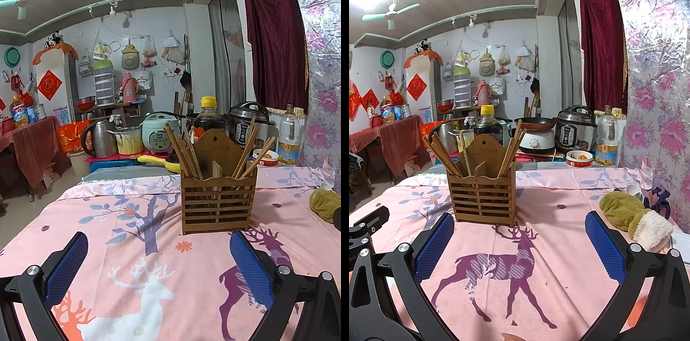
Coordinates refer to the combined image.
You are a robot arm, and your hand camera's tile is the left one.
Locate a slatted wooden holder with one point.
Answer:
[217,206]

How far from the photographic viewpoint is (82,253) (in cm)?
8.8

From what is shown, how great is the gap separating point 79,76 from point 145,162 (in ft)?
6.906

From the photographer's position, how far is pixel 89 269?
237 mm

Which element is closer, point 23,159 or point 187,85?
point 23,159

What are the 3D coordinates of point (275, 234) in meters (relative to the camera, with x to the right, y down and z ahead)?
(0.215, 0.125, 0.295)

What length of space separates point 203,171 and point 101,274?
0.273 m

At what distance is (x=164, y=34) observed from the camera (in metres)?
1.866

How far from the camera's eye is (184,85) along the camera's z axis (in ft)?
7.077

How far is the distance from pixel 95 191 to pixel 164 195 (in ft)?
0.756

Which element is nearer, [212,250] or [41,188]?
[212,250]

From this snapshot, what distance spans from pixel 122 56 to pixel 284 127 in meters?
2.190

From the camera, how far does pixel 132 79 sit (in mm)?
1851

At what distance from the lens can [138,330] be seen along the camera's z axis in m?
0.146

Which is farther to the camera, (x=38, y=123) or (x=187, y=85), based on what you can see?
(x=187, y=85)

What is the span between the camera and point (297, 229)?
30.0 cm

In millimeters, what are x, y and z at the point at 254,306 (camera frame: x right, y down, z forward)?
(119, 179, 167)

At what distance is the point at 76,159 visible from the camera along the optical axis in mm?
1779
